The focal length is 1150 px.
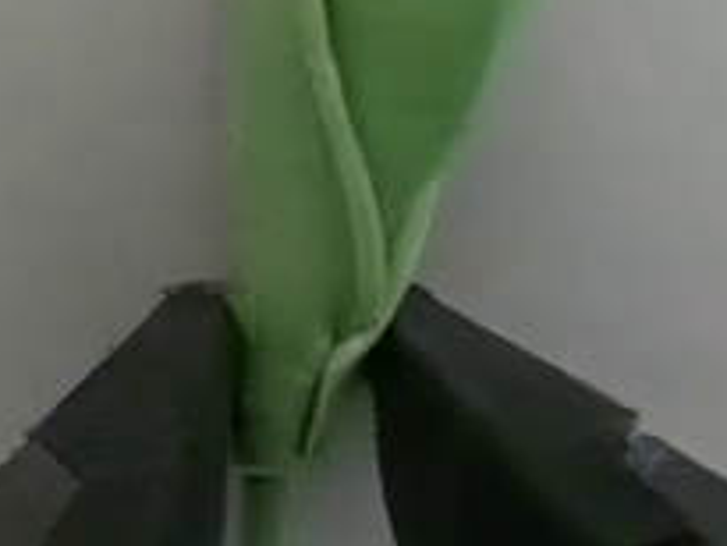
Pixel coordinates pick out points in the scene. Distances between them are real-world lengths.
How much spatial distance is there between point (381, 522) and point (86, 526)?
0.165ft

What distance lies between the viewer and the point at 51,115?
93 millimetres

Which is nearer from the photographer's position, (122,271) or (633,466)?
(633,466)

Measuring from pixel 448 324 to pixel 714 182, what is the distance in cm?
3.1

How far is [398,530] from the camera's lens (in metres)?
0.100

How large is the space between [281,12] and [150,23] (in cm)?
1.1

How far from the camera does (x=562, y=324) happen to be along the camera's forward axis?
4.37 inches

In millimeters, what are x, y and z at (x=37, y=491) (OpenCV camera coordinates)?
(-19, 13, 67)

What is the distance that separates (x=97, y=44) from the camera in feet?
0.303

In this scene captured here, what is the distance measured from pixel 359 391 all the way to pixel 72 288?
0.088ft

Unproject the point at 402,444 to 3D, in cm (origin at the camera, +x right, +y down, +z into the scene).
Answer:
(0.3, 1.4, 9.6)

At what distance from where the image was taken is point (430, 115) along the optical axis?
3.85 inches

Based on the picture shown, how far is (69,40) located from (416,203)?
0.032 meters

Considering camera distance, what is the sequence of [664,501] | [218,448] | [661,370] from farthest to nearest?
[661,370], [218,448], [664,501]

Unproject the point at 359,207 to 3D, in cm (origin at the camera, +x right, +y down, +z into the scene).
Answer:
(-0.1, -0.6, 9.6)

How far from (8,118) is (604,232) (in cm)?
5.4

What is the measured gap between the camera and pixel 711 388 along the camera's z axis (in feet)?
0.382

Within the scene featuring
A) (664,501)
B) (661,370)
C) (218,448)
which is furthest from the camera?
(661,370)

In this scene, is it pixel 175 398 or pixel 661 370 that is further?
pixel 661 370

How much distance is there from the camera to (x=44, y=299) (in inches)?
3.86

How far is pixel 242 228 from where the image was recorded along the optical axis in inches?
3.84

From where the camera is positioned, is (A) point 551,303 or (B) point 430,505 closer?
(B) point 430,505

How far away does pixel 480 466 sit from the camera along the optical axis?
7.9 centimetres
